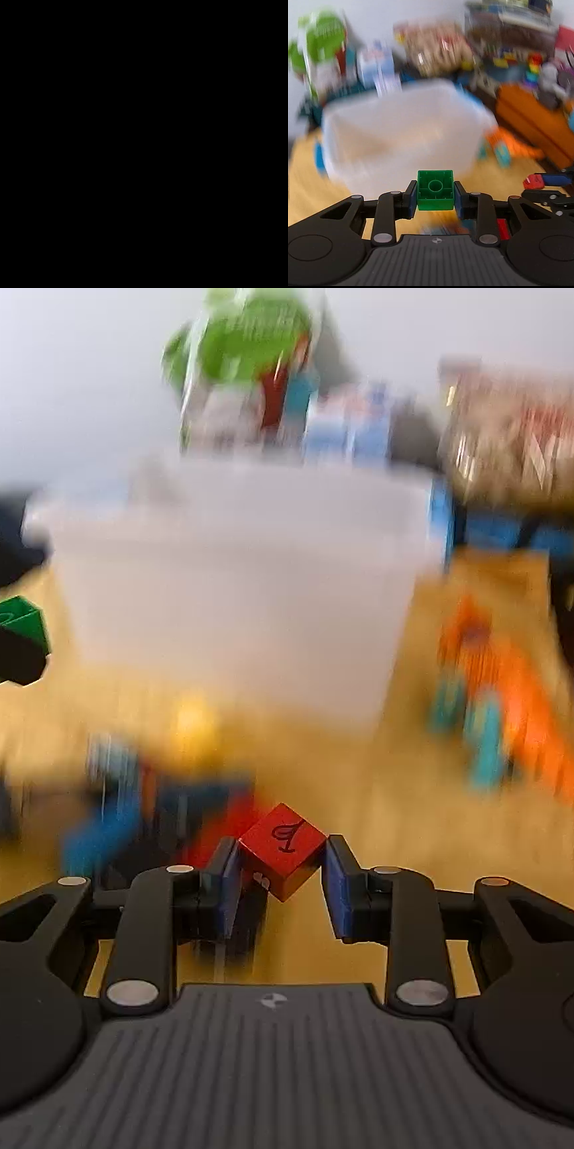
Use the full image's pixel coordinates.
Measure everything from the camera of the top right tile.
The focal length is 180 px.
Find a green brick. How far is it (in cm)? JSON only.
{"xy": [435, 190], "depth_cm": 14.2}
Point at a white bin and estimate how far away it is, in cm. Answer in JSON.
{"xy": [399, 137], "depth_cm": 41.1}
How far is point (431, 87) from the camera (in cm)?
37.1
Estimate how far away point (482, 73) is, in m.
0.692
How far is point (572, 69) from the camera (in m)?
0.393
